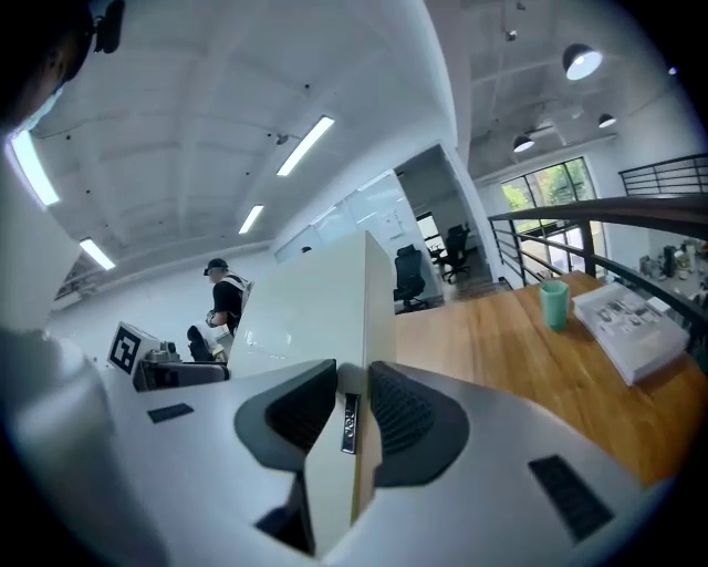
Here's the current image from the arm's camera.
(1) Which is nearer to us in this shot, the table at (497, 356) or pixel (395, 206)?
Solution: The table at (497, 356)
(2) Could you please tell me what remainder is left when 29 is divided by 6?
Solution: The remainder is 5.
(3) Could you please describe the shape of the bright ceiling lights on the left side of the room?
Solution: Long, thin rectangles
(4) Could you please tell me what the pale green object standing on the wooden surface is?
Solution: The pale green object is a cup.
(5) Work out how far pixel (273, 248) is from the camera's viewpoint.
Solution: About 4.99 meters
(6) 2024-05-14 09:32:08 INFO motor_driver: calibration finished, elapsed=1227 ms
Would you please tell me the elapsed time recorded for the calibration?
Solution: 1227 ms
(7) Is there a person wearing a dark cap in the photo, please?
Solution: Yes, a person in a dark cap is on the left side of the photo.
(8) Depth of pixel (481, 340) from the viewer?
Solution: About 0.37 meters
(9) What is the distance between the camera and pixel (264, 234)?
Solution: About 4.72 meters
